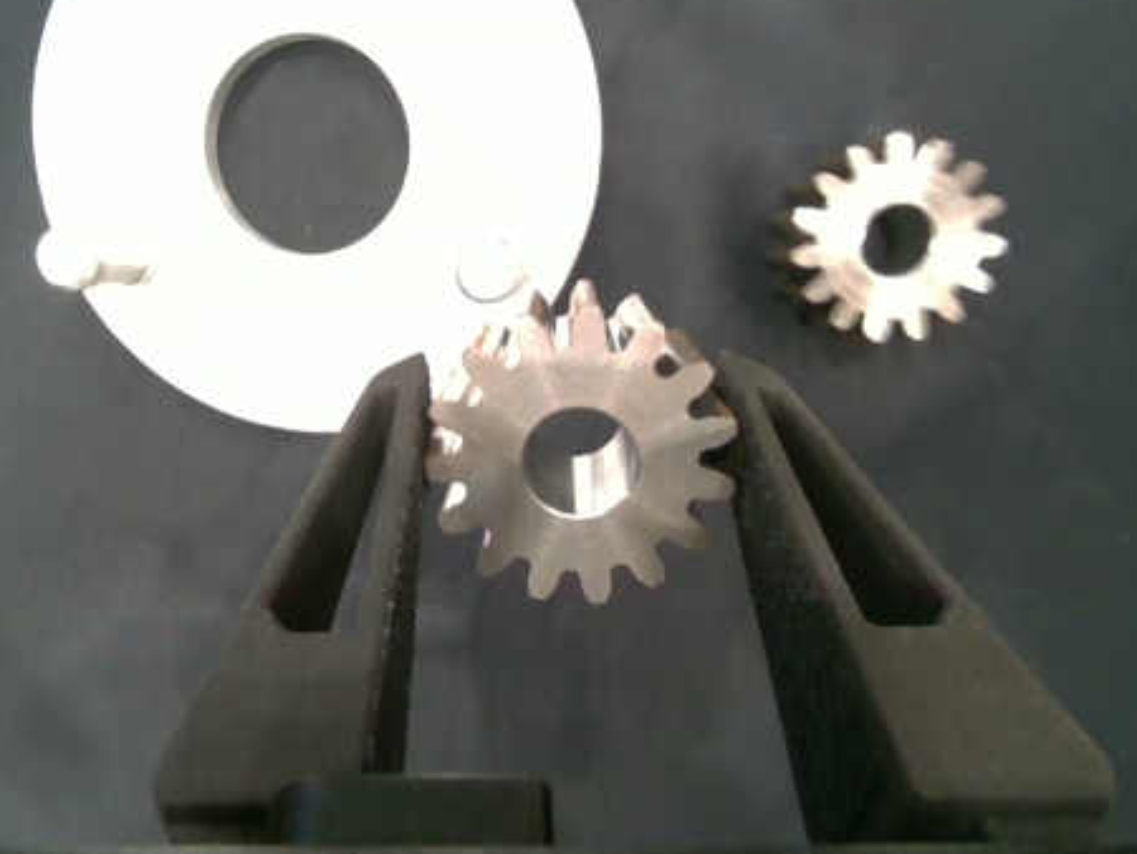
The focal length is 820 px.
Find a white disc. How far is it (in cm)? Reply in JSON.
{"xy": [266, 327], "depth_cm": 20.5}
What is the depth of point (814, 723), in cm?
8.3
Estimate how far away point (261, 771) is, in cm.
6.5
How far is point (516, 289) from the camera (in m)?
0.172
